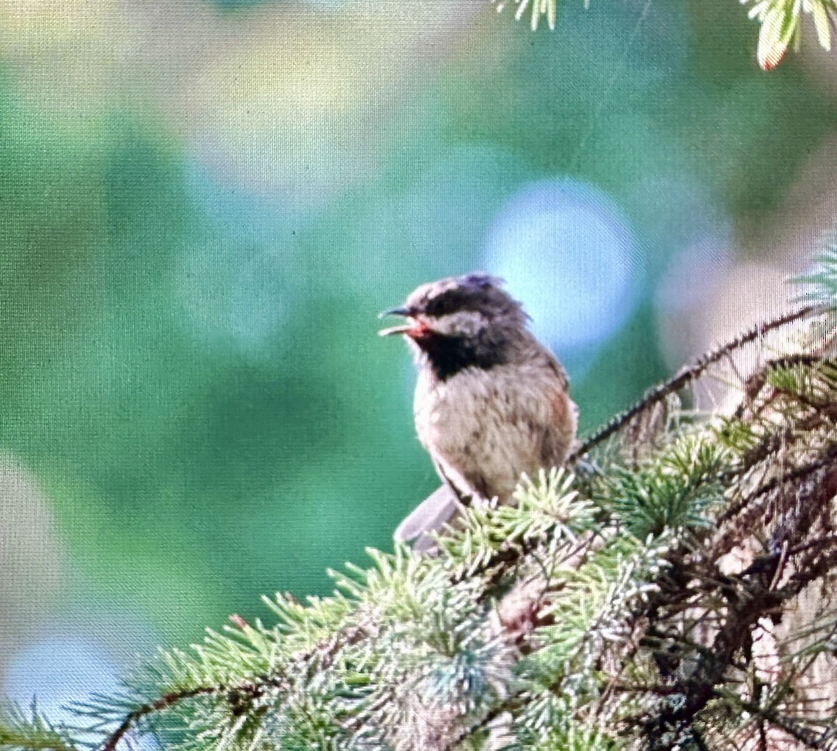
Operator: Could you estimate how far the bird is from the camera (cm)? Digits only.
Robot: 48.1
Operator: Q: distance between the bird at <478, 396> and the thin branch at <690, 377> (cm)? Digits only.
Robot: 8.1
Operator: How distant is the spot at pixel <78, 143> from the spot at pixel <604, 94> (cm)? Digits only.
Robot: 16.6
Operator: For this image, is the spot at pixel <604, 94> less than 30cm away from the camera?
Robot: no
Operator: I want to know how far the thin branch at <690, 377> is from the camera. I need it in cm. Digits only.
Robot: 42.9
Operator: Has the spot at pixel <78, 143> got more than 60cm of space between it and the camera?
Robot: no
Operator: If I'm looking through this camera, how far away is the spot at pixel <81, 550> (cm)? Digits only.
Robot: 43.0
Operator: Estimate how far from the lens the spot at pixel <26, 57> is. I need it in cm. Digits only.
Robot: 44.7
